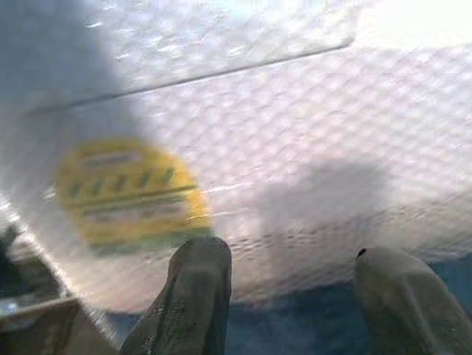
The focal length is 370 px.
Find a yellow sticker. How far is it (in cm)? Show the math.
Position in the image: (131, 192)
Edge pixels: (56, 202), (197, 186)
Size in pixels = √((197 − 56)² + (202 − 186)²) = 142 px
Real size ≈ 8.0 cm
Distance = focal length × real size / size in pixels = 370 × 8.0 / 142 = 20.8 cm
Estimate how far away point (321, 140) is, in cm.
19.8
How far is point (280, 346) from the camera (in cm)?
31.0
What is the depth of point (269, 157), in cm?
20.1
